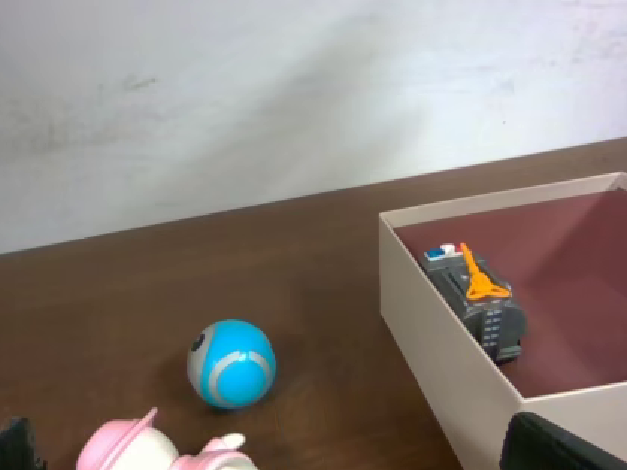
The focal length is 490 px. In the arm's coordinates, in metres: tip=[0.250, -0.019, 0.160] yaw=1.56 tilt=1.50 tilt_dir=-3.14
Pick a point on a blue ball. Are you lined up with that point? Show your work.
Blue ball: pixel (233, 367)
Spot straight below the gripper: below the image
Offset right in the image ≈ -0.042 m
Offset up in the image ≈ 0.164 m
Image right, in the arm's axes = (cos(yaw), sin(yaw)) = (cos(1.56), sin(1.56)) = (0.011, 1.000)
Image up, in the arm's axes = (-sin(yaw), cos(yaw)) = (-1.000, 0.011)
Move = offset right · image right + offset up · image up = -0.042 · (0.011, 1.000) + 0.164 · (-1.000, 0.011) = (-0.164, -0.040) m
Target = tip + move = (0.250, -0.019) + (-0.164, -0.040) = (0.086, -0.059) m
Length of the move = √((-0.164)² + (-0.040)²) = 0.169 m
Lined up (within 0.02 m)? 0.169 ≥ 0.02, so no
